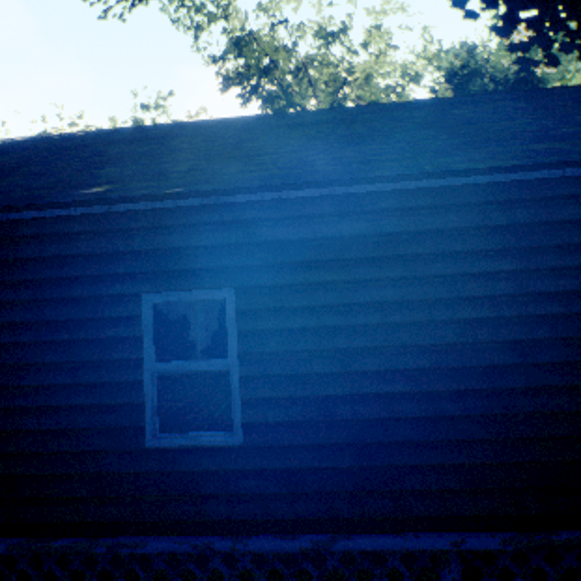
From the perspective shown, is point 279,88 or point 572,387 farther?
point 279,88

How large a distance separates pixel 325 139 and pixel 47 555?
5.65 m

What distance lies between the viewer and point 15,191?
239 inches

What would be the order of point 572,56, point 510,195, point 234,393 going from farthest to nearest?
point 572,56 → point 234,393 → point 510,195

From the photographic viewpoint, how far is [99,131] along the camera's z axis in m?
11.7

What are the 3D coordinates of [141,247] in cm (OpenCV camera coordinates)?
(-168, -49, 668)

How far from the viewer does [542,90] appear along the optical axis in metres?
10.8

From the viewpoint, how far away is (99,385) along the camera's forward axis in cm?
680

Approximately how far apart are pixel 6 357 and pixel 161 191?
3.00 meters

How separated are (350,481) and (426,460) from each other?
0.80m

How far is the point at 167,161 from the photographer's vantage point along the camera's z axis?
23.0 ft

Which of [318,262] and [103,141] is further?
[103,141]

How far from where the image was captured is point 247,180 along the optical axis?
5458 millimetres

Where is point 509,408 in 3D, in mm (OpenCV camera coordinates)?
(2172, 1121, 6419)

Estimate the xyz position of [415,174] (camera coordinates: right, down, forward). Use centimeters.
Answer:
(107, -100, 507)

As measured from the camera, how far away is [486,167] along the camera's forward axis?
500 centimetres

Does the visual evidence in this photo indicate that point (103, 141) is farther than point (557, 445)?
Yes

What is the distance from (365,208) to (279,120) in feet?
14.8

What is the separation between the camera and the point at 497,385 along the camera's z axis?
642 cm

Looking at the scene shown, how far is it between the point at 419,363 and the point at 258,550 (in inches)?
96.5

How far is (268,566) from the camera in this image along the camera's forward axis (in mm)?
6808

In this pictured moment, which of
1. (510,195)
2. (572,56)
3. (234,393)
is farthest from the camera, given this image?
(572,56)

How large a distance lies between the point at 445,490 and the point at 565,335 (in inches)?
76.8
